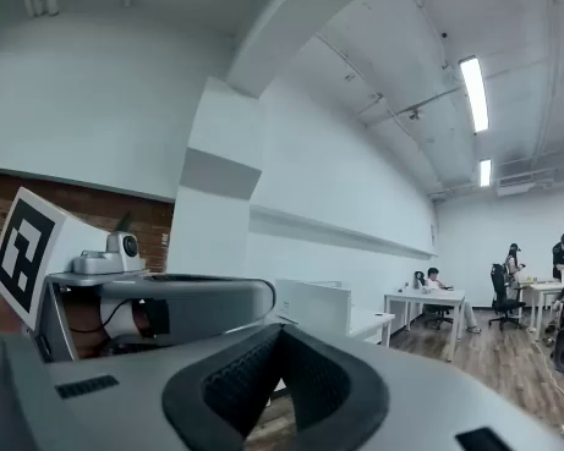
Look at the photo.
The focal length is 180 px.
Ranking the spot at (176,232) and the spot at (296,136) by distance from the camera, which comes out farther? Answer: The spot at (296,136)
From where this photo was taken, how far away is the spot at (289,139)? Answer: 142 cm
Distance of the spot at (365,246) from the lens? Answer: 211 cm
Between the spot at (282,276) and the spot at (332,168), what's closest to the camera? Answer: The spot at (282,276)
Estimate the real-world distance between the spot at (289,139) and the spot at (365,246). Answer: 150 cm
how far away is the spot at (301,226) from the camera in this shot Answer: 156 cm
